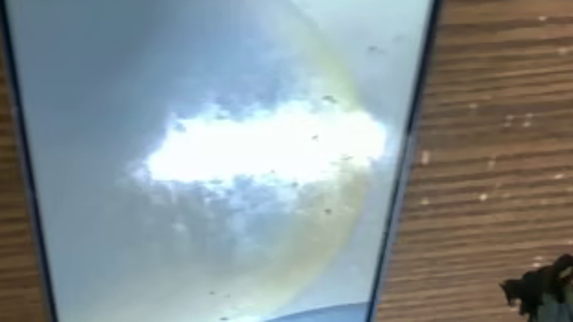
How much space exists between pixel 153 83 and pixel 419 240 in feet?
0.25

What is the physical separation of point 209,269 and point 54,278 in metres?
0.03

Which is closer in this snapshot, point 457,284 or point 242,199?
point 242,199

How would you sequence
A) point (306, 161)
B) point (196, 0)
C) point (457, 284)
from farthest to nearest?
point (457, 284)
point (306, 161)
point (196, 0)

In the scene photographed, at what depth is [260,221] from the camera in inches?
5.05

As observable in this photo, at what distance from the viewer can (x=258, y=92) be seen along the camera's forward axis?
111 millimetres

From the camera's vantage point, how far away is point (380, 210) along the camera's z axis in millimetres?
131

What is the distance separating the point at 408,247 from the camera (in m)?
0.15

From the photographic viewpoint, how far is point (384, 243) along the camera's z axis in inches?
5.41

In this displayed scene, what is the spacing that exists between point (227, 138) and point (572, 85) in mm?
73

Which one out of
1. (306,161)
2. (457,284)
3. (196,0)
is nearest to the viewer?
(196,0)

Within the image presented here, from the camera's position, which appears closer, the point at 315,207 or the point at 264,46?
the point at 264,46

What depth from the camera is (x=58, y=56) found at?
3.91 inches

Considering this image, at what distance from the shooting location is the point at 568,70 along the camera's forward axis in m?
0.13

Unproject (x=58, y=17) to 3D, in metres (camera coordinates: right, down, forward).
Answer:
(-0.039, -0.024, 0.095)

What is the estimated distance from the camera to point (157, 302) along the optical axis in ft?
0.45

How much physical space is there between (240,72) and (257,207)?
31mm

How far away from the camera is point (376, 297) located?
0.15 m

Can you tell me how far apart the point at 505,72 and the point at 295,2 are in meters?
0.05

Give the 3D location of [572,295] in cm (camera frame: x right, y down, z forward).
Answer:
(4.1, 1.9, 9.5)

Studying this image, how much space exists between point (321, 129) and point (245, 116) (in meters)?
0.01

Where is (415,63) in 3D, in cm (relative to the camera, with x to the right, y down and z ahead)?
(2.3, -1.8, 11.4)
